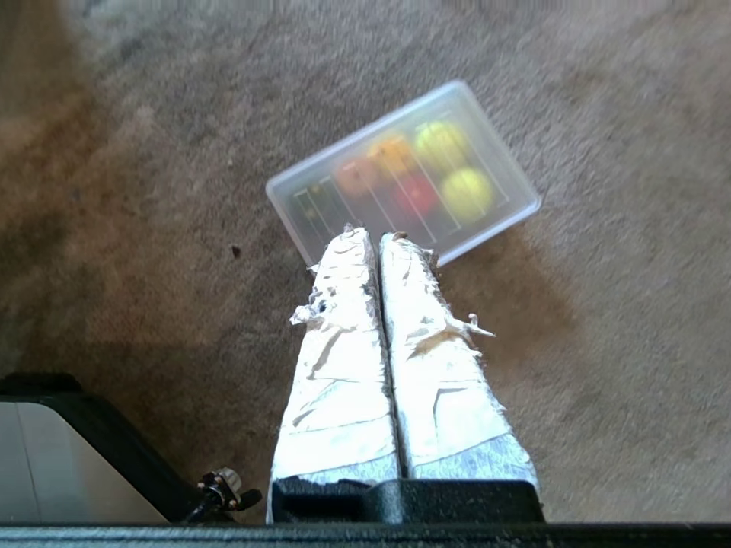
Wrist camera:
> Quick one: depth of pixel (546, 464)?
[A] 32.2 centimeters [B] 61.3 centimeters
B
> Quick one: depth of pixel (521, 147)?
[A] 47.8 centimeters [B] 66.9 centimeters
B
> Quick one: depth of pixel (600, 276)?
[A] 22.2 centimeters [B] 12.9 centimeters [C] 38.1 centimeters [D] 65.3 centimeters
D
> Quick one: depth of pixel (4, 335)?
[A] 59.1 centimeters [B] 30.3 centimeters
A
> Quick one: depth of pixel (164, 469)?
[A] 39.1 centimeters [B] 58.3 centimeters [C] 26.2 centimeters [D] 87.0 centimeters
A
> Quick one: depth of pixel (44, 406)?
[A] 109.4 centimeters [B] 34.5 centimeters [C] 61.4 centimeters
B
